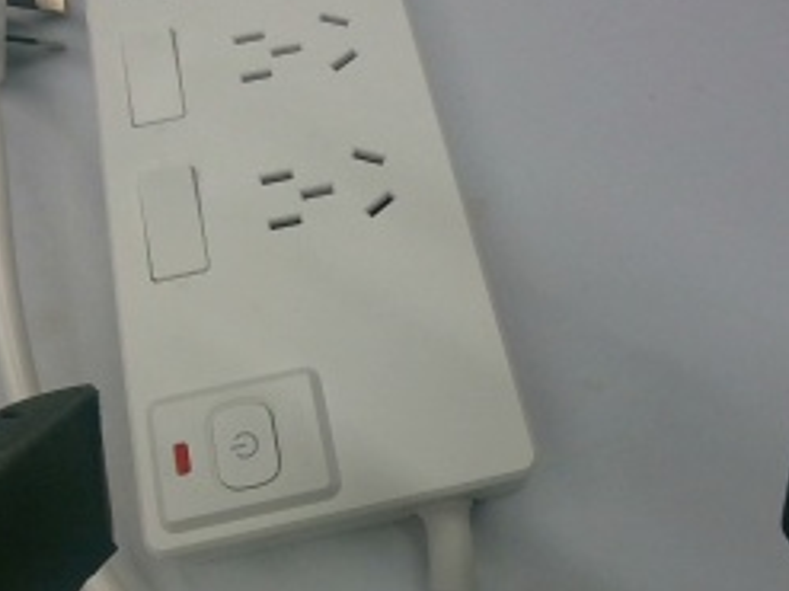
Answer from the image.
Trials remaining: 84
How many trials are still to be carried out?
84 trials remain.
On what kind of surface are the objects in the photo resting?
They are resting on a plain, smooth-looking surface of a pale bluish-grey colour.
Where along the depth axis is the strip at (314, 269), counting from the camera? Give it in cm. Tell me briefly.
16.3 cm.
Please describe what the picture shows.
The picture shows a white power strip with slotted sockets, a cord and a small red indicator, lying on a pale surface with a dark object at the lower left edge.
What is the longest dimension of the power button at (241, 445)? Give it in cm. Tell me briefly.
Estimated 1.9 cm.
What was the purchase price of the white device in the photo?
The photo does not reveal its price.
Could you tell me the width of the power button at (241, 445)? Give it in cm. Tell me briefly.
Maybe 1.3 cm.
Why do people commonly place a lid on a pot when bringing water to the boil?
A lid retains heat, so the water boils sooner.
